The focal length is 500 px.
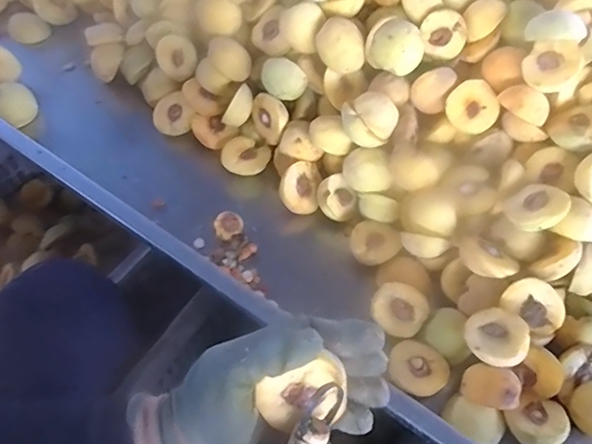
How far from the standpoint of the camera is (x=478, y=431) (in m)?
0.47

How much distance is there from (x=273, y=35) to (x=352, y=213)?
25.5 cm

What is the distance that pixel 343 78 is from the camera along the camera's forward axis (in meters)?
0.63

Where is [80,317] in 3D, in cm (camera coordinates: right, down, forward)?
(-24.4, 10.8, 57.6)

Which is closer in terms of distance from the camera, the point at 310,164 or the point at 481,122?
the point at 481,122

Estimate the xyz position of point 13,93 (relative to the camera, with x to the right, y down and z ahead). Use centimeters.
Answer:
(-37.0, -16.9, 67.0)

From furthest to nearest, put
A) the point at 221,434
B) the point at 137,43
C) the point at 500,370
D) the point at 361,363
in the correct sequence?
the point at 137,43 → the point at 500,370 → the point at 361,363 → the point at 221,434

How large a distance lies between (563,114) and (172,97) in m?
0.50

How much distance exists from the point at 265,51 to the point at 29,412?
49.8 cm

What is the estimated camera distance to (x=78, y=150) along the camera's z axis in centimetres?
67.7

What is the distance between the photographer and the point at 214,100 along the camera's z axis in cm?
67.0

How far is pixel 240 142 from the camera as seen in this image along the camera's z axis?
0.67 meters

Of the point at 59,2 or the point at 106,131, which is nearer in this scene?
the point at 106,131

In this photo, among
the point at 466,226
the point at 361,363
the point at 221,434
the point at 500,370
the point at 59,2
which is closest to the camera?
the point at 221,434

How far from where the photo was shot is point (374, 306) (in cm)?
53.3

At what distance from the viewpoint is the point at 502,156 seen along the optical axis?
0.57 m

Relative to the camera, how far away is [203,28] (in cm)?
67.0

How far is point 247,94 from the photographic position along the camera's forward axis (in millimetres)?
655

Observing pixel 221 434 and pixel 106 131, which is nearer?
pixel 221 434

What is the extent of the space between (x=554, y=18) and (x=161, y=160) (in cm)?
50.4

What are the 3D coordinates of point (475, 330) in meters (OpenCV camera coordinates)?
(0.183, 0.110, 0.499)

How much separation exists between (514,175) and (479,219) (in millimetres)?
61

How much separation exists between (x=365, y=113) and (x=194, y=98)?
0.24 meters
